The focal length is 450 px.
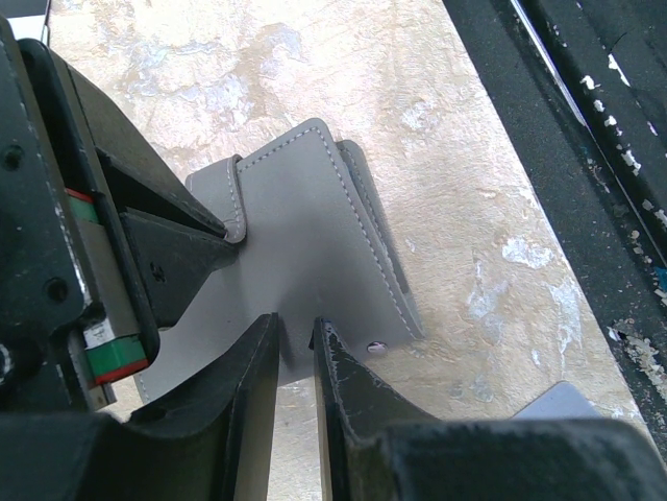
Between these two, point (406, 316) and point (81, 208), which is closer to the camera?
point (81, 208)

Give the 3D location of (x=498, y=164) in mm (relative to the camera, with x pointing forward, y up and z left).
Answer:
(148, 28, -54)

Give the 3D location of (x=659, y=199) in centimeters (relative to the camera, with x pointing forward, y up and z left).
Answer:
(13.0, 1.4, -9.3)

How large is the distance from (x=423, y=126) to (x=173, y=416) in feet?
0.406

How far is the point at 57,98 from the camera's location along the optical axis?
74 mm

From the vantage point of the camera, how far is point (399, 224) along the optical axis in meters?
0.156

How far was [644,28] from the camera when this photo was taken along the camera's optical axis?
0.134 m

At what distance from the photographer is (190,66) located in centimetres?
18.8

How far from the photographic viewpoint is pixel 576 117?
156 mm

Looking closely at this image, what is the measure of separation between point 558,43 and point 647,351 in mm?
103

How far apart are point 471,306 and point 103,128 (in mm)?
116

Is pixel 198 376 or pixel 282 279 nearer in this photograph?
pixel 198 376

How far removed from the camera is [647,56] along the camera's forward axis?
13.3 cm

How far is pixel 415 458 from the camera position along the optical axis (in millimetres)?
31

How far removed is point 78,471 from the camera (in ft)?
0.098

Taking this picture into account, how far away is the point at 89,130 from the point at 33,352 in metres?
0.041

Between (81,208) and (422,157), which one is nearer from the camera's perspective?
(81,208)

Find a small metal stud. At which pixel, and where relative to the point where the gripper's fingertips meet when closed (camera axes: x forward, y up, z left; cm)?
[376,348], offset (-0.3, -0.6, -2.6)
